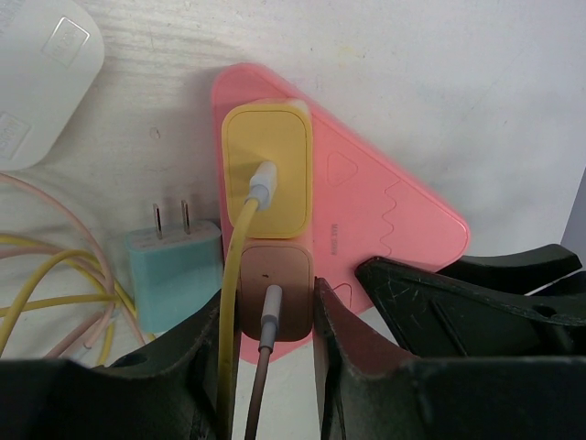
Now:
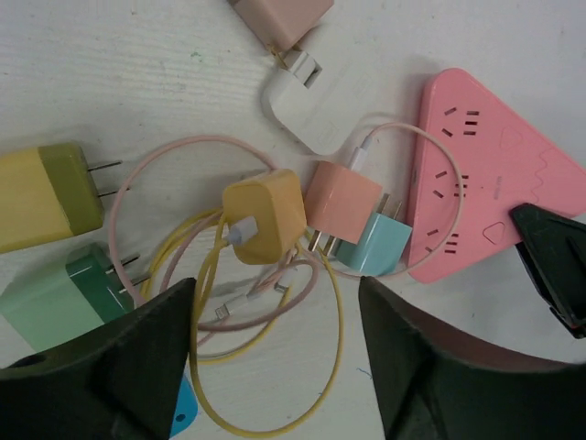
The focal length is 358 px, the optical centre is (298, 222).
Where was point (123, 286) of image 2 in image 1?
out of view
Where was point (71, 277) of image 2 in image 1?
out of view
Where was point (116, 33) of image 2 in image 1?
out of view
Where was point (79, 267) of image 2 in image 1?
out of view
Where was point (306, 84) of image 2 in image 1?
out of view
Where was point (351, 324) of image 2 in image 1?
hidden
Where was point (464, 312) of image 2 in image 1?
hidden
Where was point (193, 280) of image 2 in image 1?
on the gripper
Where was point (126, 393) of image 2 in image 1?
on the gripper
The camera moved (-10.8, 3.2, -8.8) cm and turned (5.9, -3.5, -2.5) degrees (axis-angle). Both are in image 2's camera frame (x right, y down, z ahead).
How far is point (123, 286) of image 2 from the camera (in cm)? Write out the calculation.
Match in image 1: out of view, so can't triangulate
Depth ≈ 18.3 cm
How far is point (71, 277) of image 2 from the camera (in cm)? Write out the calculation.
Match in image 1: out of view, so can't triangulate
Depth ≈ 16.4 cm
